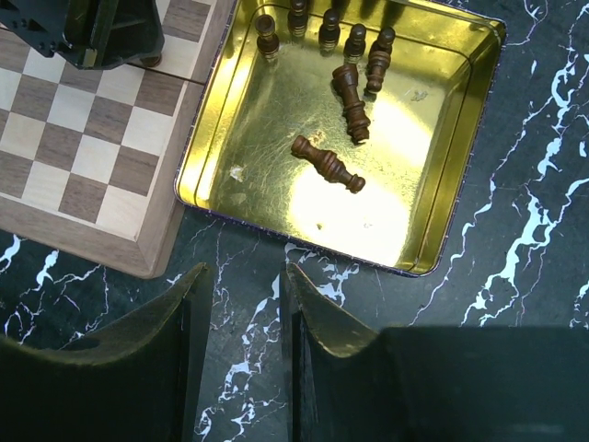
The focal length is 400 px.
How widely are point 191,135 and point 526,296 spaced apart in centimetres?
25.7

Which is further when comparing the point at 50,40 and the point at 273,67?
the point at 273,67

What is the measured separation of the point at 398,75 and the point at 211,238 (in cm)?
18.4

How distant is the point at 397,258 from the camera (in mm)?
292

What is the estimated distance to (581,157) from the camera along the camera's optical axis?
0.301 meters

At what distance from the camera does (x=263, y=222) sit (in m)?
0.294

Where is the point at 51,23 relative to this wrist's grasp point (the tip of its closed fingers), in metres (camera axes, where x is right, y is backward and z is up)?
(-0.089, -0.021, 0.107)

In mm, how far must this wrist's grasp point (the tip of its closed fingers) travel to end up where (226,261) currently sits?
154

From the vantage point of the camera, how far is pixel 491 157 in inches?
11.89

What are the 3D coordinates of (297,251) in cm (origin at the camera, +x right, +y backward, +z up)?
(0.2, -29.8, -2.3)

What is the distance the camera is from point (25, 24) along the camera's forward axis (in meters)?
0.179

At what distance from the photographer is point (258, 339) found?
0.963 ft

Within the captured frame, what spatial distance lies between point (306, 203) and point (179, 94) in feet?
0.393

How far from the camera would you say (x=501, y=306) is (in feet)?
0.964

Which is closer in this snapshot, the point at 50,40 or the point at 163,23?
the point at 50,40

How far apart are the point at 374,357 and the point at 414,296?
0.875 ft

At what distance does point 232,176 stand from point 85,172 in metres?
0.107

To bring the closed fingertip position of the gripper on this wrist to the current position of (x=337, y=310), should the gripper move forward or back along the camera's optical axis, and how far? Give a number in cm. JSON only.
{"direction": "back", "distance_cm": 5.0}

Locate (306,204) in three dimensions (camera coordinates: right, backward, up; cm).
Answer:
(0.8, -29.5, 1.2)

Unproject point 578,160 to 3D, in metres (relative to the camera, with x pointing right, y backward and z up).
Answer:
(0.203, -0.301, 0.043)

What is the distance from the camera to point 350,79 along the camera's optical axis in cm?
28.6

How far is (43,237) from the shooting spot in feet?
0.905

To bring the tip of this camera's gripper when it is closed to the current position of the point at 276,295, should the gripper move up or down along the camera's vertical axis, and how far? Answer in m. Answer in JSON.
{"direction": "down", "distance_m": 0.036}
